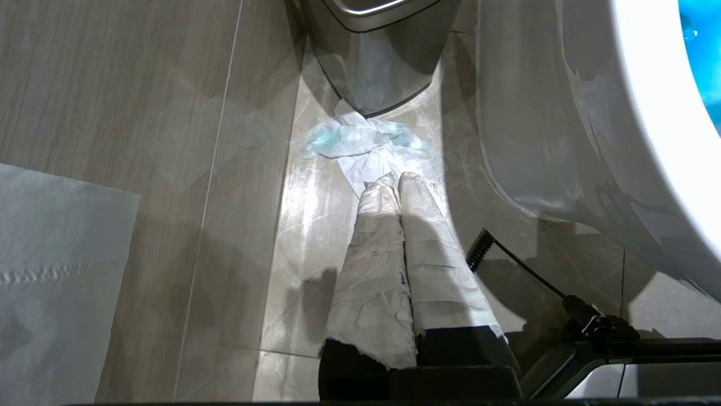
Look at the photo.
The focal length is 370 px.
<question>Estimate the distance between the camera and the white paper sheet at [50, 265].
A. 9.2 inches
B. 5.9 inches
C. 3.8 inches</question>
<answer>C.</answer>
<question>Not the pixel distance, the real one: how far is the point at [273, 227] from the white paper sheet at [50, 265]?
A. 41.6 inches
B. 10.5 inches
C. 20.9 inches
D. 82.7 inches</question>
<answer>C.</answer>
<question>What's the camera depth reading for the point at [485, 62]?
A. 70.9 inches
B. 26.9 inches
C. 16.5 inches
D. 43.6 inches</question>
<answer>B.</answer>
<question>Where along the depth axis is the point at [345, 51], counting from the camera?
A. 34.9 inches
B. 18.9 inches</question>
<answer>B.</answer>
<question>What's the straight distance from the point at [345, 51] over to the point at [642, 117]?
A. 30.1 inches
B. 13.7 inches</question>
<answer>B.</answer>
